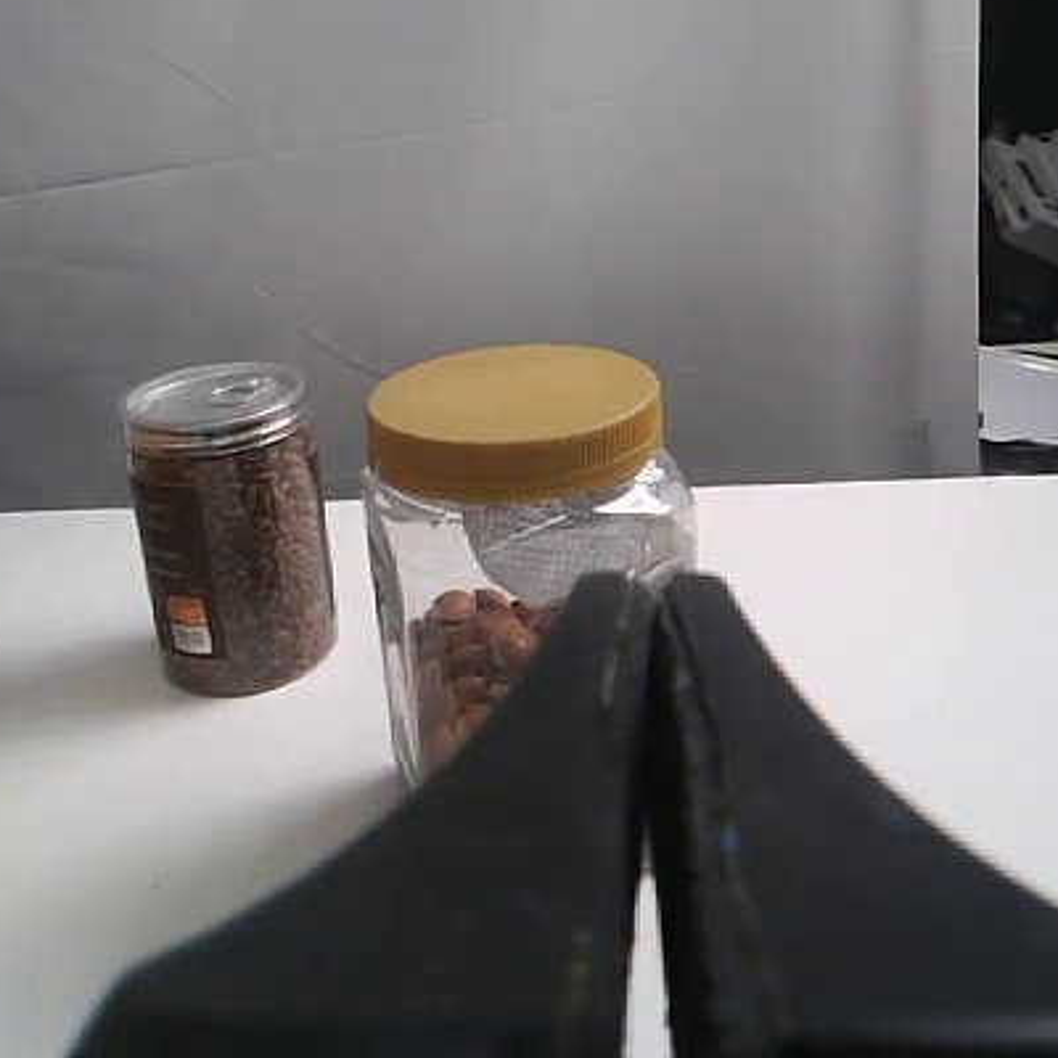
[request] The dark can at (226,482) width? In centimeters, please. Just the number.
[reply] 7.2
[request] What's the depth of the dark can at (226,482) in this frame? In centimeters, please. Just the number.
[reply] 51.2
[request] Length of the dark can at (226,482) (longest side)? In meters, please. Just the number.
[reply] 0.138
